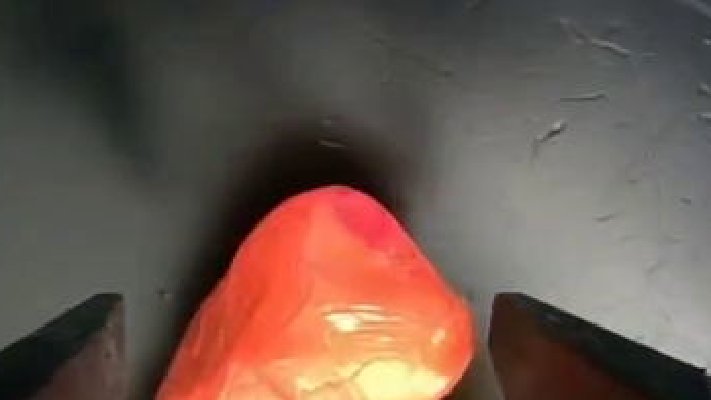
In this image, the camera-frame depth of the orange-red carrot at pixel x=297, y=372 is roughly 0.101 m.
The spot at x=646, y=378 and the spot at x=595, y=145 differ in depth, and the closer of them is the spot at x=646, y=378.
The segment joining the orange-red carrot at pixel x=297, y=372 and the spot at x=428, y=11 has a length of 0.062 m.
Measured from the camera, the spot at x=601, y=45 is 0.120 m away.
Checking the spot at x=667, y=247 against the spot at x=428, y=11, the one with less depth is the spot at x=428, y=11.
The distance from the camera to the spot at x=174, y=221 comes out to 0.128 m.
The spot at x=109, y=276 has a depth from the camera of 0.133 m.
